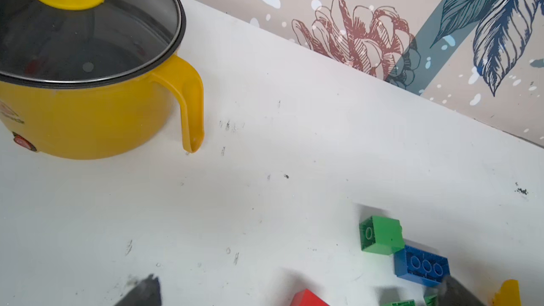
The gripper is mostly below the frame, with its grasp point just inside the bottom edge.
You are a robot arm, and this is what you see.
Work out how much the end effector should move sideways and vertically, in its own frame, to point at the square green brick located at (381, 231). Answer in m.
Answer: Right 0.10 m; down 0.16 m.
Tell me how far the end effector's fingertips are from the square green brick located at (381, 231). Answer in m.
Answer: 0.26 m.
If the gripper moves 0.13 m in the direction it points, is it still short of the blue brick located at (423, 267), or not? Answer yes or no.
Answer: Yes.
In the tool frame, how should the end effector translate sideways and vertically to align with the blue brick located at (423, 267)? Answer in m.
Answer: Right 0.15 m; down 0.20 m.
